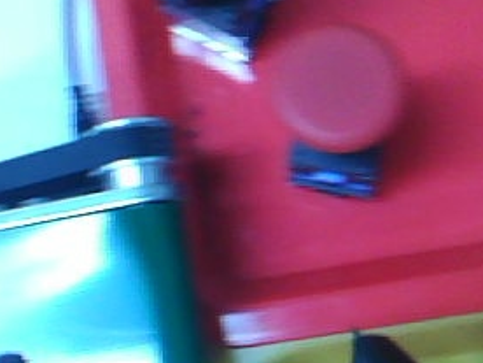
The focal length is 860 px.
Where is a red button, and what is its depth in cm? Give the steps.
Location: (340, 83)
Edge pixels: (273, 89), (403, 89)
Size in the image = 403 - 273 = 130 px
True size: about 3.5 cm
Distance from the camera = focal length * true size / size in the image = 860 * 3.5 / 130 = 23.2 cm
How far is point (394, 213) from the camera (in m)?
0.305
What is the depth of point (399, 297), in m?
0.272
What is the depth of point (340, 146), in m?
0.239
